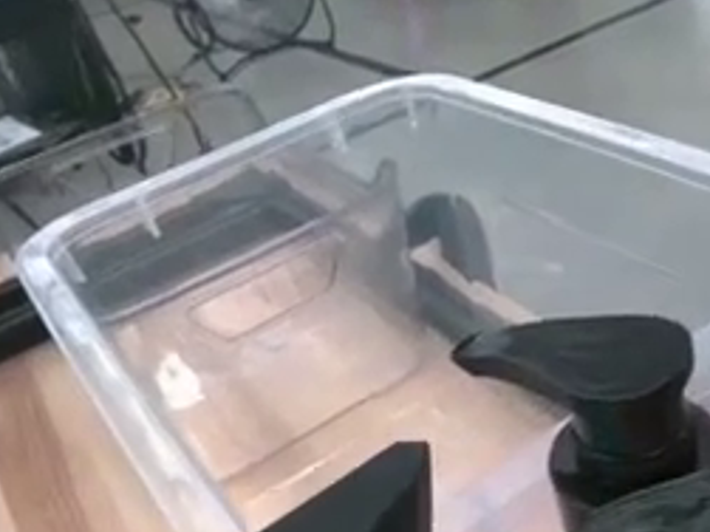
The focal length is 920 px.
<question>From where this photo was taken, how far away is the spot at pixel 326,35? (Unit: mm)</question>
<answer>4128mm</answer>
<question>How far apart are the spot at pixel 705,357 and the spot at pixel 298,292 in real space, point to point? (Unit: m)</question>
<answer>0.251m</answer>
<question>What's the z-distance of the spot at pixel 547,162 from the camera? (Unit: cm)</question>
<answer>34.1cm</answer>
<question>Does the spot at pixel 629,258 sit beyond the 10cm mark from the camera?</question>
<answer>yes</answer>
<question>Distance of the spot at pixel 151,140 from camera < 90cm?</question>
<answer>yes</answer>
